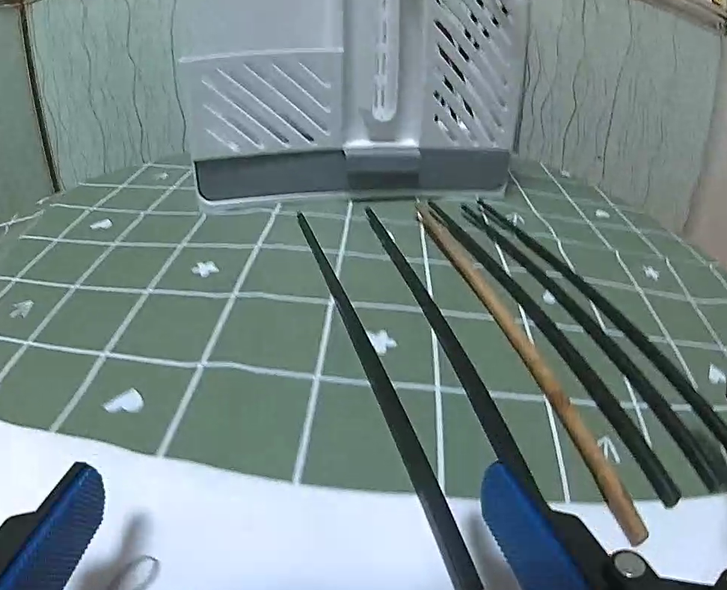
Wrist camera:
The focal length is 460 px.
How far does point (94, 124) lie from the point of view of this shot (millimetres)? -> About 727 mm from the camera.
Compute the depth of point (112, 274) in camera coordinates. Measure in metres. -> The depth is 0.231 m.
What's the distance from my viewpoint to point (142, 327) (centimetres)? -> About 19.6 cm.
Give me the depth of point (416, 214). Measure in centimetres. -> It's roughly 31.1 cm from the lens.
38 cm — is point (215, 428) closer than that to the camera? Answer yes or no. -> yes
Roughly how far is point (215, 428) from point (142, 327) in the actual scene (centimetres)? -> Roughly 7.4 cm.
